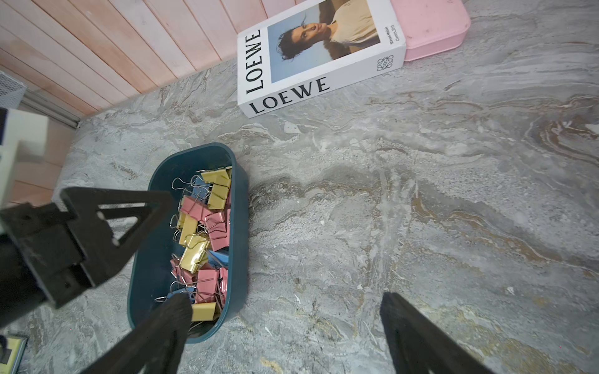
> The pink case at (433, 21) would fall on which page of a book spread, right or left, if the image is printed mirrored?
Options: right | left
left
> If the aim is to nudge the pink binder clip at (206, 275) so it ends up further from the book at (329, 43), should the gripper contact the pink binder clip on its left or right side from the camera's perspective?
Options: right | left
right
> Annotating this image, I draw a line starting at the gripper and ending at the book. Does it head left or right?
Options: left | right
right
